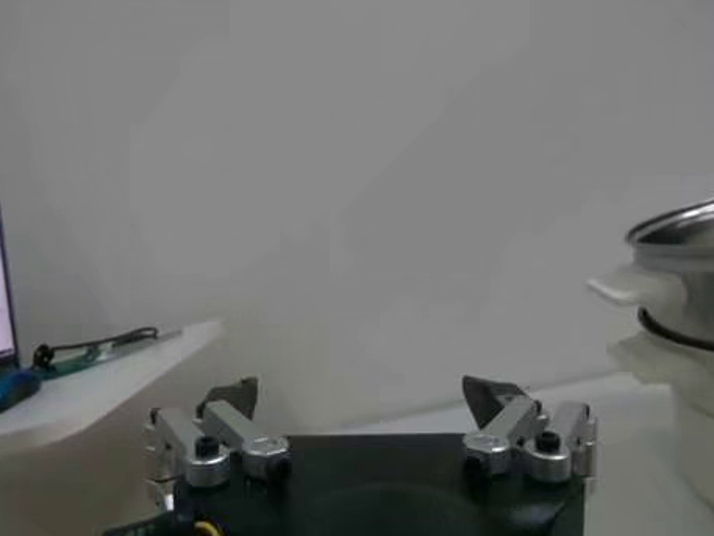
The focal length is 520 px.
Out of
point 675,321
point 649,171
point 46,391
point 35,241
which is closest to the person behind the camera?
point 675,321

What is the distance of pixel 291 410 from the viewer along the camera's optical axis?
0.80 meters

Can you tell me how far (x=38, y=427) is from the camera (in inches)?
14.08

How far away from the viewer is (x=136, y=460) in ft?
2.76

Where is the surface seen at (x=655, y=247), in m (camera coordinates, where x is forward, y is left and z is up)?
(0.377, -0.212, 0.014)

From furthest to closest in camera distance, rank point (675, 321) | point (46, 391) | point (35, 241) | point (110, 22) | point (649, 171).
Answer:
point (35, 241)
point (110, 22)
point (649, 171)
point (46, 391)
point (675, 321)

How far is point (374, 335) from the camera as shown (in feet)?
2.50

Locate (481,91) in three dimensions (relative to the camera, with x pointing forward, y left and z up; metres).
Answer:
(0.702, -0.167, 0.237)

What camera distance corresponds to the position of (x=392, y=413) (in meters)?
0.77

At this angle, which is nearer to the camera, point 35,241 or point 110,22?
point 110,22

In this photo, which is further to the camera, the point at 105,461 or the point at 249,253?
the point at 105,461

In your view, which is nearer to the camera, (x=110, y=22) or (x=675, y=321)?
(x=675, y=321)

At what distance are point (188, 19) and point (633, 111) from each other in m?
0.63

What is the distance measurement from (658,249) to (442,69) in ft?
1.41

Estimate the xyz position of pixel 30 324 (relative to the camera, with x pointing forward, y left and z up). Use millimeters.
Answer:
(839, 554, -95)

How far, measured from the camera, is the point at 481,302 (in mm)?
737

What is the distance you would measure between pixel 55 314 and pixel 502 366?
0.72 metres

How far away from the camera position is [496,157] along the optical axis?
71.0 cm

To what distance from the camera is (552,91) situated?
69.1 cm

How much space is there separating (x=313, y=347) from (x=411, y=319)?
15.4cm

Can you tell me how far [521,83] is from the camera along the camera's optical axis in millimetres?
694

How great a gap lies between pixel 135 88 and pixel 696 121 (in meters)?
0.78

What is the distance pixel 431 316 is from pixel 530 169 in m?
0.24
